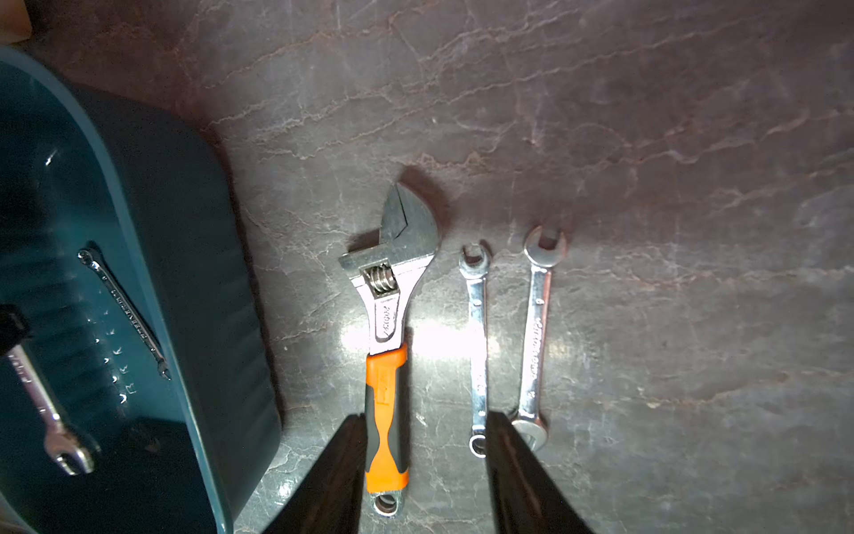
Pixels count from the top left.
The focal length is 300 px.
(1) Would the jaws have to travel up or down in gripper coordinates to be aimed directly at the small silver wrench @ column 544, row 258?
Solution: In the end effector's frame, pointing straight at the small silver wrench @ column 544, row 258 requires the gripper to move up.
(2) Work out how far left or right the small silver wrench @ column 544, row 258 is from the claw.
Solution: For the fingers to line up with the small silver wrench @ column 544, row 258, the hand should shift 58 mm to the right.
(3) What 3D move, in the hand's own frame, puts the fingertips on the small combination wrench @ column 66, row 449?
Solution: In the end effector's own frame, reaching the small combination wrench @ column 66, row 449 takes a move of 243 mm to the left, 109 mm down and 64 mm forward.
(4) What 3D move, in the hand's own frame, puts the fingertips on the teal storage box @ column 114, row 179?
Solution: The TCP reaches the teal storage box @ column 114, row 179 after a tool-frame translation of 112 mm to the left, 65 mm up and 46 mm forward.
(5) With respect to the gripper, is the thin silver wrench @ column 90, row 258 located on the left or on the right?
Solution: The thin silver wrench @ column 90, row 258 lies to the gripper's left.
